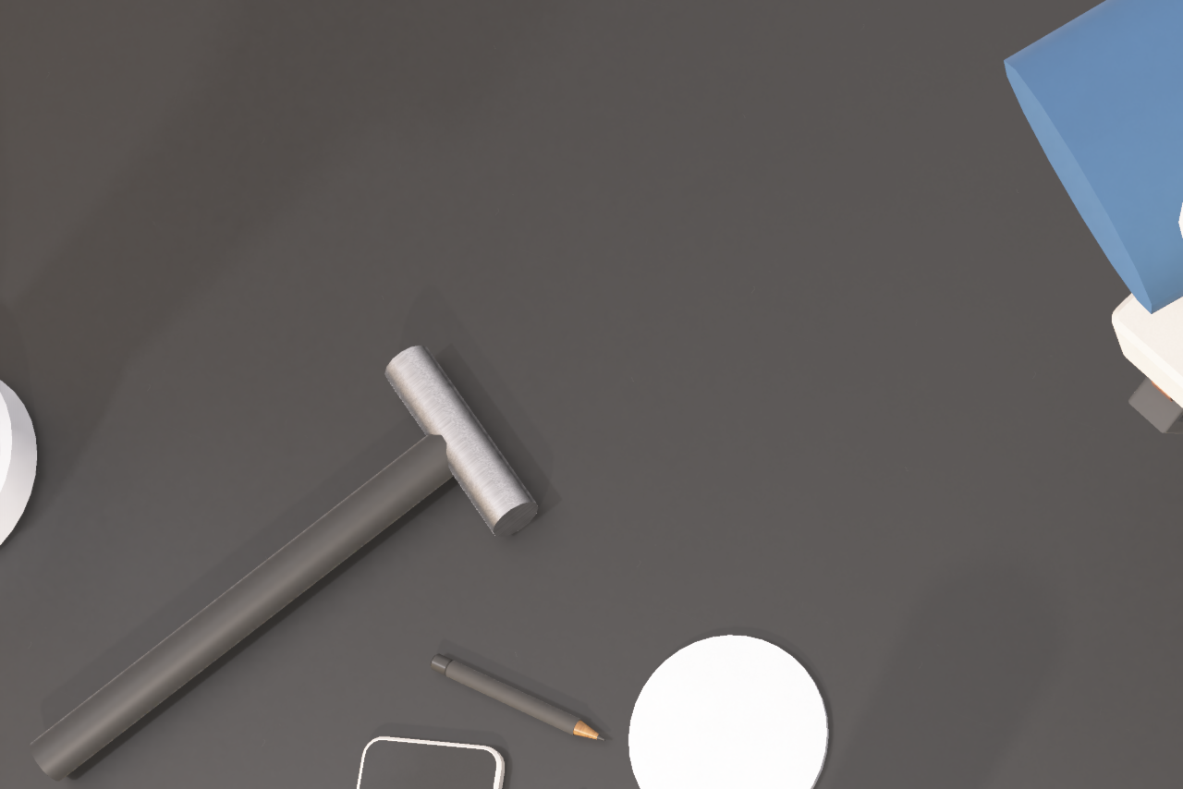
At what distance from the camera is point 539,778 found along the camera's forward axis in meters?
1.27

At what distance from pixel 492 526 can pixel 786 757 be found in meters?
0.19

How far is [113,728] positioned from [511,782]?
0.710ft

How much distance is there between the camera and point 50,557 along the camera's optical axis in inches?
55.17

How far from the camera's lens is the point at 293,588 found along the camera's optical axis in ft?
4.36

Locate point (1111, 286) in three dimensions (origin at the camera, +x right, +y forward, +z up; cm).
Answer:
(25.4, 126.3, 5.3)

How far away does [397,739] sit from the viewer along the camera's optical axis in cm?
129.6

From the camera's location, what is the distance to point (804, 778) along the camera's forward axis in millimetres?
1228

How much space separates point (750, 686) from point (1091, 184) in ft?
1.62

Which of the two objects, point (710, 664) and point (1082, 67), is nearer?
point (1082, 67)

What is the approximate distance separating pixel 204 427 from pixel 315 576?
121 millimetres

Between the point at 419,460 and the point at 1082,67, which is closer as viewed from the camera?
the point at 1082,67

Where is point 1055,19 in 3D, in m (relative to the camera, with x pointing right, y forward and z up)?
(0.237, 1.317, 0.191)

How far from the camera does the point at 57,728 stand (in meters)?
1.34

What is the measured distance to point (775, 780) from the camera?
48.51 inches

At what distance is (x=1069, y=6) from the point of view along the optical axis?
1.32 meters

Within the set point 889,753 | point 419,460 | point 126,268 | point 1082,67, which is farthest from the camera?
point 126,268
